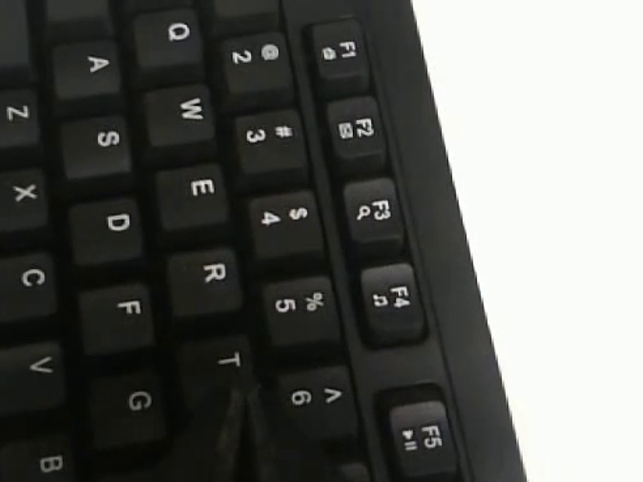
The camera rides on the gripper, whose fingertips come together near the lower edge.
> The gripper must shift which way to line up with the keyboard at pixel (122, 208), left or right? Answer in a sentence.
To reach the keyboard at pixel (122, 208), the hand has to go left.
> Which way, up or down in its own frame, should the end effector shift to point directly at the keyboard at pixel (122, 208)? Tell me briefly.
It's up in the gripper's frame.
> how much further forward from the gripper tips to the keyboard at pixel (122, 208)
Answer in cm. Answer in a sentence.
To be level with the keyboard at pixel (122, 208), the gripper must still advance 3.7 cm.
